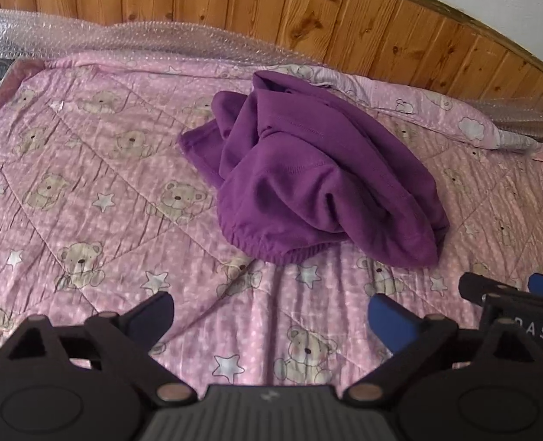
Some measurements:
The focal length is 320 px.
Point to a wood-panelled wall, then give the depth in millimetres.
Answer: (269, 2), 431 mm
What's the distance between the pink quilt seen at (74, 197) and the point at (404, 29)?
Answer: 573 mm.
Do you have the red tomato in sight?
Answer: No.
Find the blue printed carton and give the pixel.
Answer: No blue printed carton visible.
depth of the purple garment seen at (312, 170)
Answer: 278 mm.
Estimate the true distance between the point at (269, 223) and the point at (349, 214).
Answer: 73 mm.
